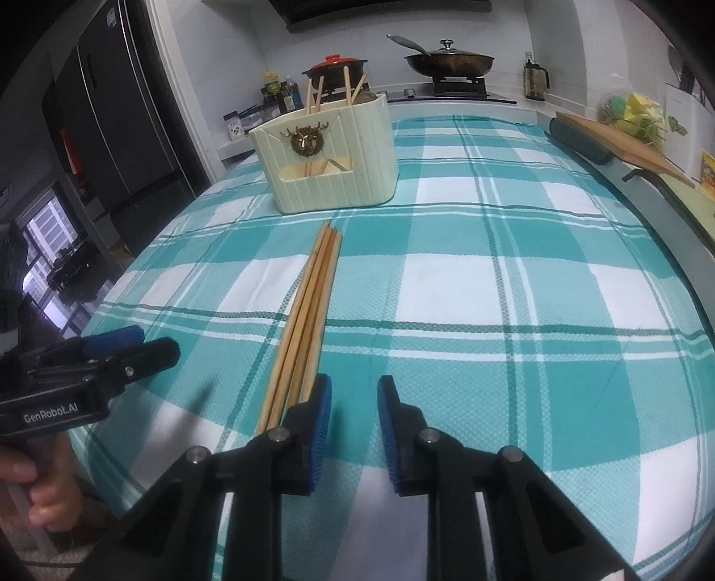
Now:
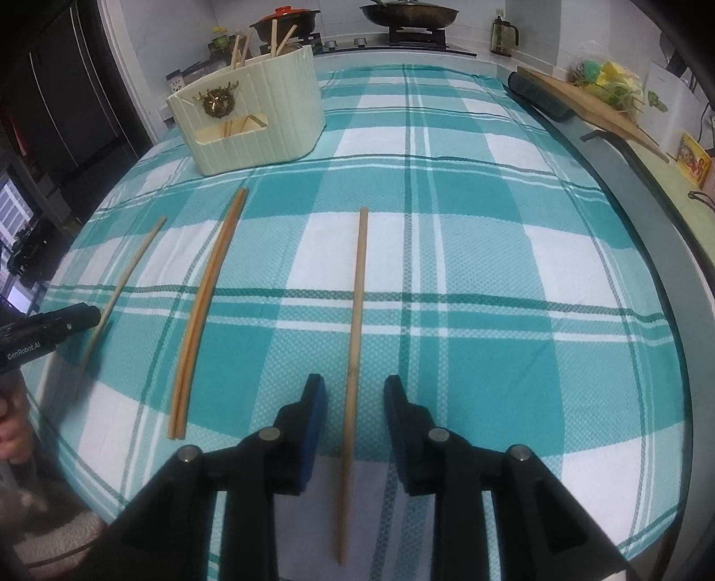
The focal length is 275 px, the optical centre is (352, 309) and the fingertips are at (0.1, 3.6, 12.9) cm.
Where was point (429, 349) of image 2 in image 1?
[531, 372]
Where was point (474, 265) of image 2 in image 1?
[556, 300]
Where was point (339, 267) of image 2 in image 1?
[443, 303]
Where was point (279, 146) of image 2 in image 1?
[365, 190]
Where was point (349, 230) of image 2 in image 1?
[445, 270]
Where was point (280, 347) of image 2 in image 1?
[396, 374]
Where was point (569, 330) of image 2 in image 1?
[634, 351]
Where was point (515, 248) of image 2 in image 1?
[585, 284]
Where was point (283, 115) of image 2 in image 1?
[370, 160]
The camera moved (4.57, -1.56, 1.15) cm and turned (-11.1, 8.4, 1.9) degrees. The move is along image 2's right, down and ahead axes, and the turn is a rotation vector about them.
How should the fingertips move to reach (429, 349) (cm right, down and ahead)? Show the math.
In image 1: (531, 372)
Lens distortion: too large to triangulate
Depth ≈ 14.6 cm
Right of the camera = (x - centre x) × depth / focal length = (429 - 352) × 14.6 / 275 = 4.1 cm
Down from the camera = (y - centre y) × depth / focal length = (349 - 309) × 14.6 / 275 = 2.1 cm
Offset = (right, down, depth) - fingertips = (4.1, 2.1, 14.6) - (0.1, 3.6, 12.9) = (4.0, -1.5, 1.7) cm
Between the fingers? no
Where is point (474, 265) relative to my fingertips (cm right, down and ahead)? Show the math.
In image 1: (556, 300)
Lens distortion: too large to triangulate
Depth ≈ 17.0 cm
Right of the camera ≈ 8.1 cm
Down from the camera ≈ -2.9 cm
Offset = (right, down, depth) - fingertips = (8.1, -2.9, 17.0) - (0.1, 3.6, 12.9) = (8.0, -6.5, 4.1) cm
Between the fingers? no
